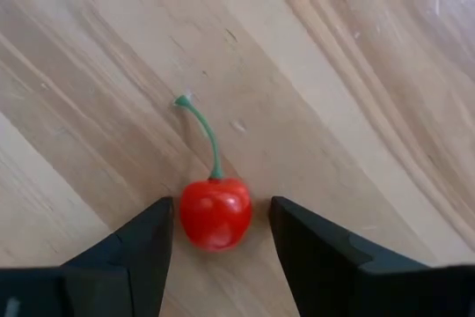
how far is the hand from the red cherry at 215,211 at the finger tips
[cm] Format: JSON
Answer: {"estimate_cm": 1.6}
